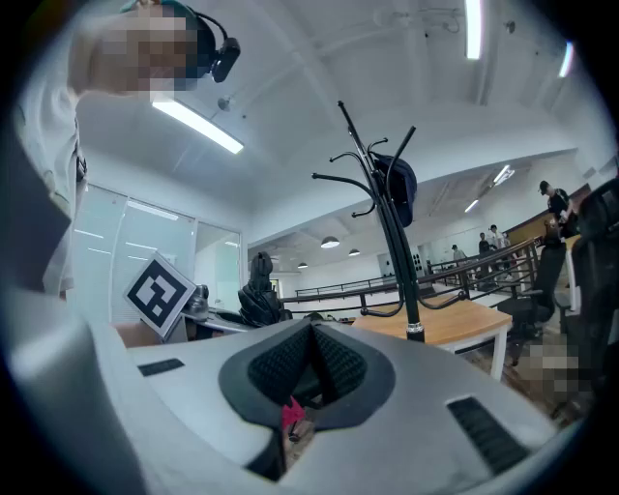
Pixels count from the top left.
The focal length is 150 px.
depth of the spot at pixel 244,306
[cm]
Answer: 19.7 centimeters
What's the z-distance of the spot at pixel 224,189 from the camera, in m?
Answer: 2.623 meters
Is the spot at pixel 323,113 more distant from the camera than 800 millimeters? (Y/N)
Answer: Y
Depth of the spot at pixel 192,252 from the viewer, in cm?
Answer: 194.8 centimeters
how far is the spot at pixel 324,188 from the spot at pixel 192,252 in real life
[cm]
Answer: 232.8 centimeters
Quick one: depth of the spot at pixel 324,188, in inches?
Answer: 86.8 inches
